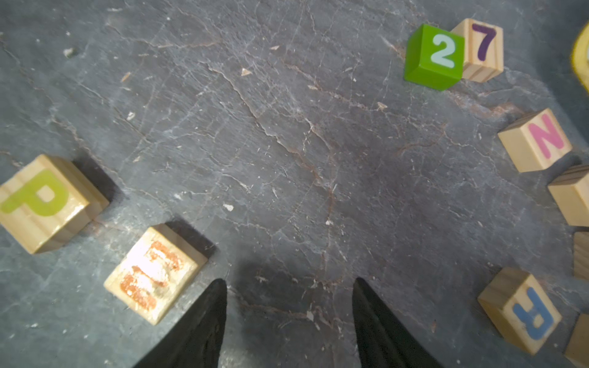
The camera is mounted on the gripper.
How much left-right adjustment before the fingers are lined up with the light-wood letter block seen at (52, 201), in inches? 4.2 in left
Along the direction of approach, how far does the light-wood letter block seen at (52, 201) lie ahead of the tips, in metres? 0.014 m
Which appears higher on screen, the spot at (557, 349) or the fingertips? the fingertips
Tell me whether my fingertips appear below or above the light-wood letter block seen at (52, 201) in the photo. below
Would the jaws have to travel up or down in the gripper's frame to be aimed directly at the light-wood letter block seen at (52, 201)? up
